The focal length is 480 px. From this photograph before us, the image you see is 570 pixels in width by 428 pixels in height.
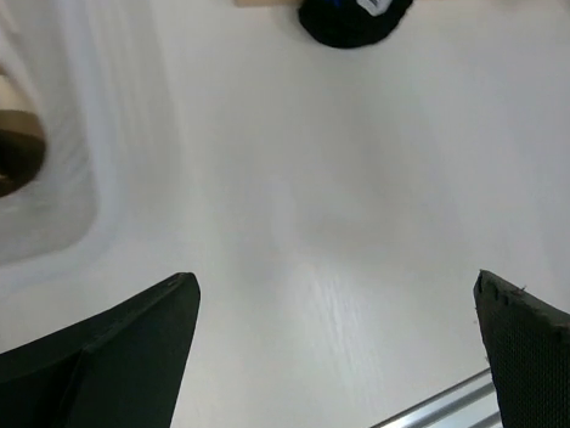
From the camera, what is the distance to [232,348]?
36.9cm

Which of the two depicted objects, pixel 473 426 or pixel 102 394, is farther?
pixel 473 426

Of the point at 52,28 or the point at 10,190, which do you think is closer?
the point at 10,190

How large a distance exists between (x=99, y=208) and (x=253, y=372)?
187 millimetres

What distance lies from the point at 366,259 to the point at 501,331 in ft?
0.944

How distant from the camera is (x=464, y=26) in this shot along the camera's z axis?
46.0 centimetres

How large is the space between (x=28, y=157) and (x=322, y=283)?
0.229m

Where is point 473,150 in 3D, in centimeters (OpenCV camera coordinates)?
(18.4, -6.3, 45.1)

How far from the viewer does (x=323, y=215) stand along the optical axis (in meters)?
0.399

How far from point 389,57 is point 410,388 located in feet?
0.983

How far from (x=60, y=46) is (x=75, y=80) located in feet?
0.084

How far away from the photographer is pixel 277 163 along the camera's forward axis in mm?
391

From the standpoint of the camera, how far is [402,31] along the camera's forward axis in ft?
1.434

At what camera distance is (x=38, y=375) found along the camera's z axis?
0.251 feet

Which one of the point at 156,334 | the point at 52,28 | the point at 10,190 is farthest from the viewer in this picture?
the point at 52,28

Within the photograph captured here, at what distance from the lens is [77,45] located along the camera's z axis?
355 millimetres

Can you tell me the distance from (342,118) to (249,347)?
206 mm

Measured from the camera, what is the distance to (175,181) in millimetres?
366

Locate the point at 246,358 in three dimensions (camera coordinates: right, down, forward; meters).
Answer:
(-0.030, 0.112, 0.371)

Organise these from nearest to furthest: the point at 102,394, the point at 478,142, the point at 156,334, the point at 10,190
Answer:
the point at 102,394 → the point at 156,334 → the point at 10,190 → the point at 478,142

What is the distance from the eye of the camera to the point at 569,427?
84 mm

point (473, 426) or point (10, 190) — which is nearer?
point (10, 190)

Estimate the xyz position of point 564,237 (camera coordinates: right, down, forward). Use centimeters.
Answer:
(29.8, 2.5, 47.9)
